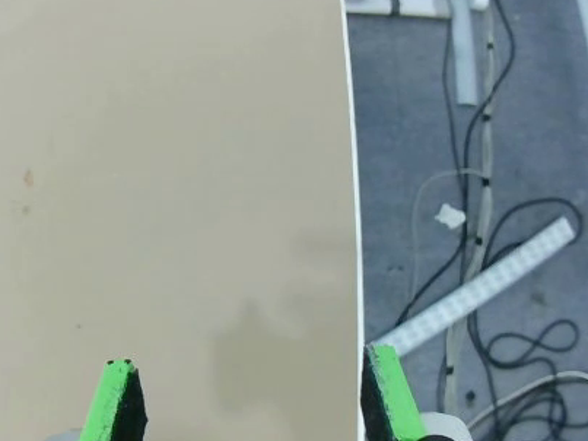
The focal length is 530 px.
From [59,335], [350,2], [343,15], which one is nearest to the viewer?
[59,335]

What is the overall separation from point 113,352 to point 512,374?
114.8 cm

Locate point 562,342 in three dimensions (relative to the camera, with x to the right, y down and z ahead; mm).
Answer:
(701, 300, 1224)

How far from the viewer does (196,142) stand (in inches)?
13.50

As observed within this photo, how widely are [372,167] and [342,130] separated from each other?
0.912m

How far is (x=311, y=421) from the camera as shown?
335 millimetres

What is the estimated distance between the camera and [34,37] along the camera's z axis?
34.4 cm

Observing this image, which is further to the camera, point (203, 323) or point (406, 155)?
point (406, 155)

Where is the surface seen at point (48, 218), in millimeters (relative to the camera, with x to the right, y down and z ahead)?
(-167, -3, 334)

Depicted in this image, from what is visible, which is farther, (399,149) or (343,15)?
(399,149)

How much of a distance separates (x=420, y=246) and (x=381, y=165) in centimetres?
21.1

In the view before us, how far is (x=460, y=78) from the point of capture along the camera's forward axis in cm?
126.8

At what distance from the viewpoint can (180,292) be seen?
33.6 centimetres

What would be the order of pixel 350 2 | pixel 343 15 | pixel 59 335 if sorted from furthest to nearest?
1. pixel 350 2
2. pixel 343 15
3. pixel 59 335

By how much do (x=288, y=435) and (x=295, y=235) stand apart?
5.27 inches

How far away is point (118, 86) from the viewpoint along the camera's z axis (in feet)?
1.127

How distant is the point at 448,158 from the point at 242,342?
102.9cm

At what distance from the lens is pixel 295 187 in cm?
34.4

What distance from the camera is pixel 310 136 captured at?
0.347m

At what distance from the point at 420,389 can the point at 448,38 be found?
0.875m

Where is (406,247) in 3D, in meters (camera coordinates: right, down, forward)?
(0.266, 0.061, 1.230)

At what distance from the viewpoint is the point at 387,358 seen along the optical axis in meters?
0.129
